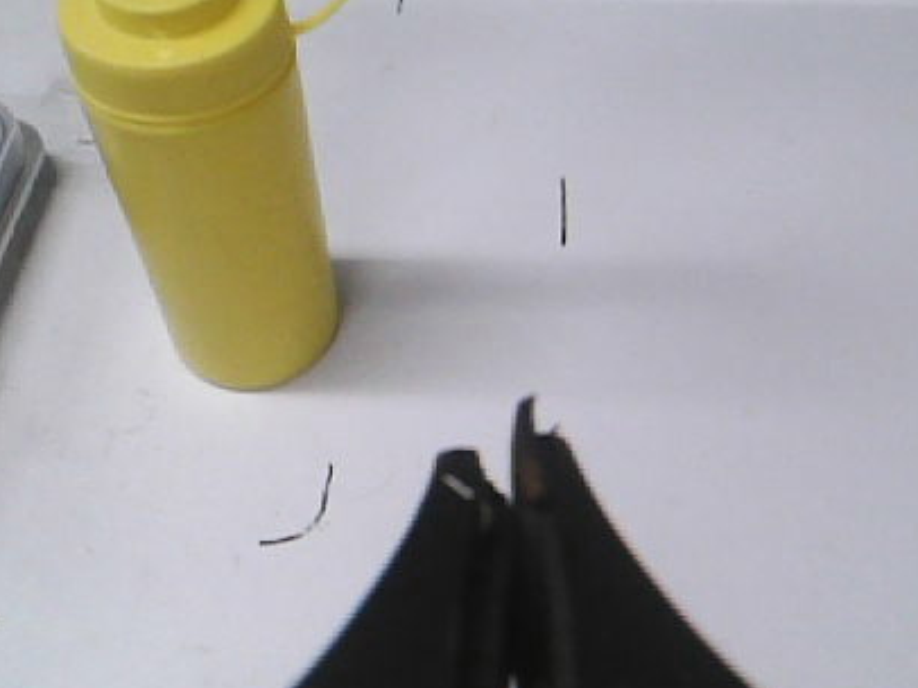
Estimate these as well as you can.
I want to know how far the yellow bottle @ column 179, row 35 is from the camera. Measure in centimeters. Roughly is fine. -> 29 cm.
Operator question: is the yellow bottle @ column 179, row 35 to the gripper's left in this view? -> Yes.
